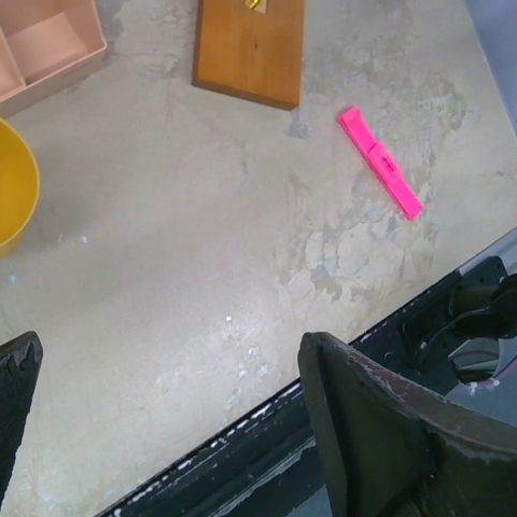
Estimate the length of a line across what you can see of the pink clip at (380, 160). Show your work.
Actual size ≈ 15.7 cm
Edges: (346, 112), (418, 213)
Size in pixels = √((418 - 346)² + (213 - 112)²) = 124 px
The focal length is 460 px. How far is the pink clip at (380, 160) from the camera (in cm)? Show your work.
Depth = focal length · actual size / size in pixels = 460 · 15.7 / 124 = 58.2 cm
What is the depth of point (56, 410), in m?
0.412
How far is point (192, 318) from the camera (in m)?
0.465
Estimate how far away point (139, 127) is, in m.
0.458
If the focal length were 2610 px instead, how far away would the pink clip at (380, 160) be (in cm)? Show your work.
Depth = focal length · actual size / size in pixels = 2610 · 15.7 / 124 = 330.5 cm
